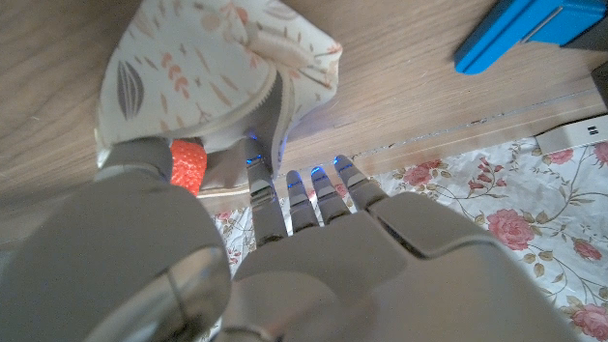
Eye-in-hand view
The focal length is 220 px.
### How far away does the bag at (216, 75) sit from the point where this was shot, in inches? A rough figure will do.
approx. 3 inches

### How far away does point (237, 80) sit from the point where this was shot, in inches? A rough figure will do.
approx. 3 inches

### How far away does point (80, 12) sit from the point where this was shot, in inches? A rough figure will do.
approx. 3 inches

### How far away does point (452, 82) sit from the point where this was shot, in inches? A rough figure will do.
approx. 7 inches

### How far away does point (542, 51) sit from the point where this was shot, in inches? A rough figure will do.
approx. 7 inches

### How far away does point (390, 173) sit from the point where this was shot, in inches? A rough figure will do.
approx. 23 inches

